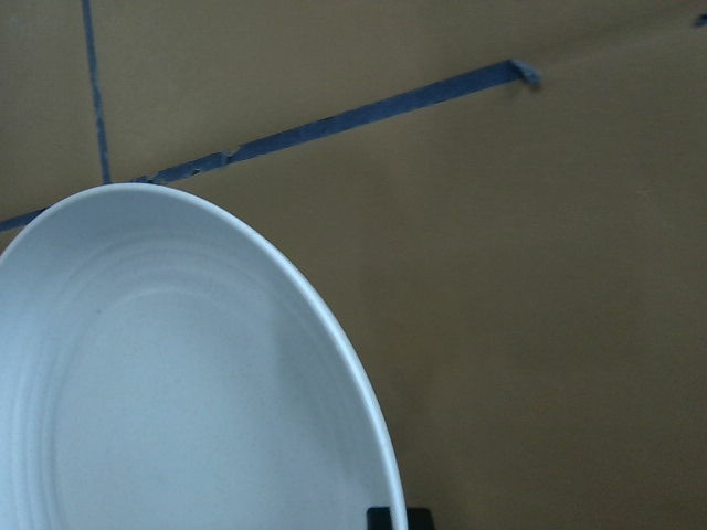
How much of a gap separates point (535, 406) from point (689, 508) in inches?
2.78

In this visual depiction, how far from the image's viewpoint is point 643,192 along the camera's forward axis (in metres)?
0.21

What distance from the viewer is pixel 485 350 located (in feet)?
0.83

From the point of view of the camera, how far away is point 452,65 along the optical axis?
252 mm

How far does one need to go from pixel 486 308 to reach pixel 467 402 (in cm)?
4.9

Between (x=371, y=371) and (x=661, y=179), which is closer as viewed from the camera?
(x=661, y=179)

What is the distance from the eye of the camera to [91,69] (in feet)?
1.31

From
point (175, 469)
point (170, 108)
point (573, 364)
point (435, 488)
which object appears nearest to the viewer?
point (175, 469)

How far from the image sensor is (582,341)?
229mm

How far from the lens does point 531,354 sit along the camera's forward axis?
24.1cm

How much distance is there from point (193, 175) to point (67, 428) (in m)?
0.18

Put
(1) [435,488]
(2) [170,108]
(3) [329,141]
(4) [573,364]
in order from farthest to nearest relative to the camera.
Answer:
(2) [170,108] → (3) [329,141] → (1) [435,488] → (4) [573,364]

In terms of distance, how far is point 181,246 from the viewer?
21.1cm

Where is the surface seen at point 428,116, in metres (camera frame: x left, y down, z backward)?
(-0.038, -0.075, -0.260)

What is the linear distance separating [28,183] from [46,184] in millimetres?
31

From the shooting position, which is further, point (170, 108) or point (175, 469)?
point (170, 108)

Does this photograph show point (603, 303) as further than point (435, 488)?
No

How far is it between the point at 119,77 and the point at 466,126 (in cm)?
27.6

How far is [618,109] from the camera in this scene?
216mm

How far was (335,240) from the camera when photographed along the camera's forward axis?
29.0cm

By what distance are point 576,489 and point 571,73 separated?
0.19 metres

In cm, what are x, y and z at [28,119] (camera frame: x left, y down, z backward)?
(28.9, -12.8, -45.1)

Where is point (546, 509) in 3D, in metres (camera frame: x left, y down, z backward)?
(-0.091, 0.117, -0.240)
